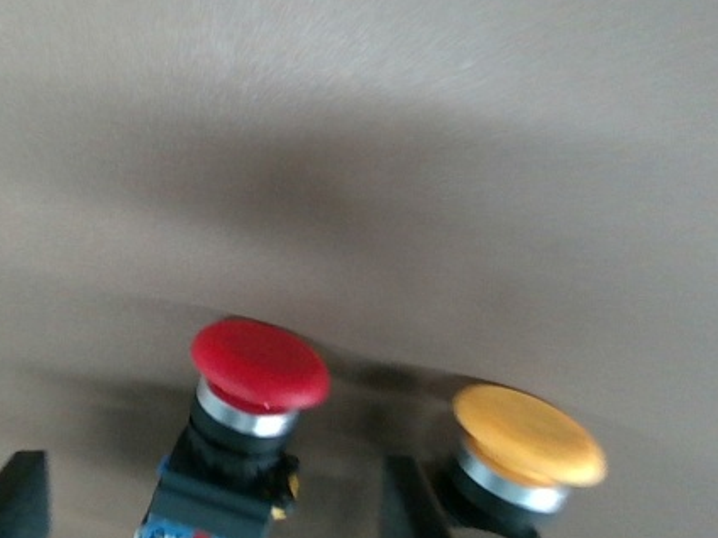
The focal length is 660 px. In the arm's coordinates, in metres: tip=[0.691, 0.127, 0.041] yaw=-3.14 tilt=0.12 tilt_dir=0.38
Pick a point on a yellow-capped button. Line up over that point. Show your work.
Yellow-capped button: pixel (522, 455)
Where the gripper would land: (226, 460)
Gap right in the picture ≈ 0.076 m
Gap up in the picture ≈ 0.004 m
Picture right, in the arm's axes = (cos(yaw), sin(yaw)) = (cos(-3.14), sin(-3.14)) = (-1.000, -0.002)
Picture up, in the arm's axes = (-sin(yaw), cos(yaw)) = (0.002, -1.000)
Move = gap right × picture right + gap up × picture up = 0.076 × (-1.000, -0.002) + 0.004 × (0.002, -1.000) = (-0.076, -0.004) m
New position = tip + move = (0.691, 0.127) + (-0.076, -0.004) = (0.615, 0.123) m
Length of the move = √((-0.076)² + (-0.004)²) = 0.076 m
Lined up before the move (within 0.02 m)? 0.076 ≥ 0.02, so no
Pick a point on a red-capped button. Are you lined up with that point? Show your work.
Red-capped button: pixel (231, 484)
Where the gripper would land: (226, 460)
Gap right in the picture ≈ 0.001 m
Gap up in the picture ≈ -0.008 m
Picture right, in the arm's axes = (cos(yaw), sin(yaw)) = (cos(-3.14), sin(-3.14)) = (-1.000, -0.002)
Picture up, in the arm's axes = (-sin(yaw), cos(yaw)) = (0.002, -1.000)
Move = gap right × picture right + gap up × picture up = 0.001 × (-1.000, -0.002) + (-0.008) × (0.002, -1.000) = (-0.001, 0.008) m
New position = tip + move = (0.691, 0.127) + (-0.001, 0.008) = (0.690, 0.135) m
Length of the move = √((-0.001)² + 0.008²) = 0.008 m
Lined up (within 0.02 m)? 0.008 < 0.02, so yes
